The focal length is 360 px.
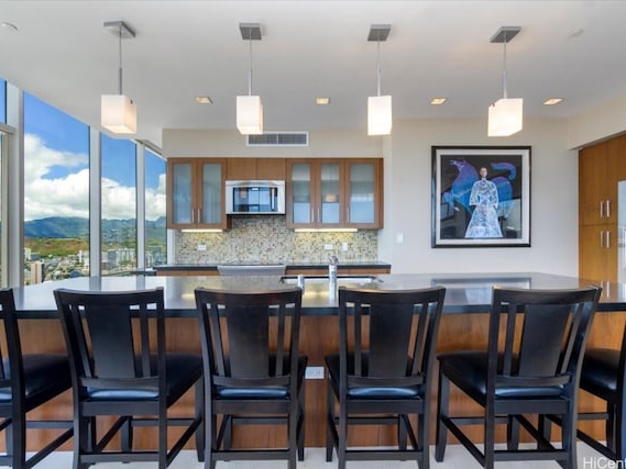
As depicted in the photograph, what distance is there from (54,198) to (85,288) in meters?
2.36

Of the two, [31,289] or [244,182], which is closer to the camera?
[31,289]

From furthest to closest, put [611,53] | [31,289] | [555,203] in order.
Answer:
[555,203]
[611,53]
[31,289]

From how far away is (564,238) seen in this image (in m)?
4.23

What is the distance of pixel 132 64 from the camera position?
2845 mm

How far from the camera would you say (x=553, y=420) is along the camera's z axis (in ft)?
5.67

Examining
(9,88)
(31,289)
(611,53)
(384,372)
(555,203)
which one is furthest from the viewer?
(555,203)

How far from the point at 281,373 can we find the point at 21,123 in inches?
142

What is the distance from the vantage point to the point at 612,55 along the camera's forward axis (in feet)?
8.86

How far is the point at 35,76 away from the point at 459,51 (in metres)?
3.45

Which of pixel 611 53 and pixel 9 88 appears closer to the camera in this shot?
pixel 611 53

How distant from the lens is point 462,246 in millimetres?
4220

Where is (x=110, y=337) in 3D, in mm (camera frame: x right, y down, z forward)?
(-791, 405, 1423)

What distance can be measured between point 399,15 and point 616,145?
118 inches

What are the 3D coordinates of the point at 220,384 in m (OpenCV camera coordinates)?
(-0.37, 0.61, 1.46)

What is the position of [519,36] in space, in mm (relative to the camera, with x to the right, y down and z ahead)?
(1421, -1359, 2428)

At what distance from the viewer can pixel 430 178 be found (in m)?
4.23

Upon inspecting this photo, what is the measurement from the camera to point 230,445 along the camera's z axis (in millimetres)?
1974

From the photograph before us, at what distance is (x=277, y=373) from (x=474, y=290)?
1206mm

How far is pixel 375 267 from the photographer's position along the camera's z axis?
4338mm

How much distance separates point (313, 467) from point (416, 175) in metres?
3.30

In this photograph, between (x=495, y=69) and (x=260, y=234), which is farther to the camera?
(x=260, y=234)

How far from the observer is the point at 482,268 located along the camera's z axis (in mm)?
4230
